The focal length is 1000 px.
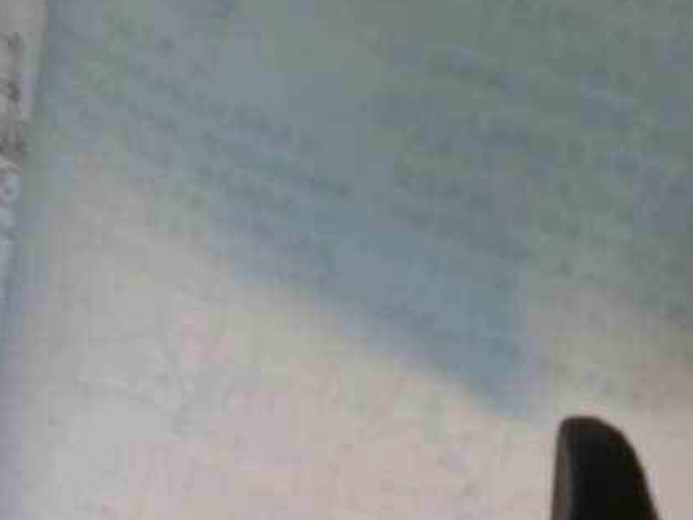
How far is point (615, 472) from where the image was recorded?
9.9cm

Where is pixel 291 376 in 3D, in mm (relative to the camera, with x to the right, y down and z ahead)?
(-9, 19, 169)

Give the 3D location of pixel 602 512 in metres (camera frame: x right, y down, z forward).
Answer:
(0.023, 0.023, 0.092)

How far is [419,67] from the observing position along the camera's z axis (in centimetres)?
14.3

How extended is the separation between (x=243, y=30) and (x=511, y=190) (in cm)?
4.8

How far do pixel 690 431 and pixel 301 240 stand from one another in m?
0.064

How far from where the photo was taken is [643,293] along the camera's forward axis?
13.9 centimetres

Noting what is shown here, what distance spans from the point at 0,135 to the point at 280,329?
0.075 m

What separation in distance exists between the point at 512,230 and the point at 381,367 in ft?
0.106

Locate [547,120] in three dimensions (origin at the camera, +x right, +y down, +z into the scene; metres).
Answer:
(0.028, -0.019, 0.138)

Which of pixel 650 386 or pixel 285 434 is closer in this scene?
pixel 650 386

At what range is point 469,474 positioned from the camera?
15.8 centimetres

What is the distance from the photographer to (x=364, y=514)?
0.555 ft

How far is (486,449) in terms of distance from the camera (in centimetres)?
15.5

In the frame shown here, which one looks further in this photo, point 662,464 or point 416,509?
point 416,509

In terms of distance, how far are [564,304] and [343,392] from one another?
4.1cm

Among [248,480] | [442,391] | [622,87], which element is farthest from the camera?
[248,480]

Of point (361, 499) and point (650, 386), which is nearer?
point (650, 386)

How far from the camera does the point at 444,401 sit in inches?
6.16

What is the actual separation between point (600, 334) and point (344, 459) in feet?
0.163

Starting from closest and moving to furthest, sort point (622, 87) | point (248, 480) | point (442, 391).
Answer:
point (622, 87), point (442, 391), point (248, 480)

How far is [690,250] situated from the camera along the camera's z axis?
5.28 inches

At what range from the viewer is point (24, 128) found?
193 millimetres
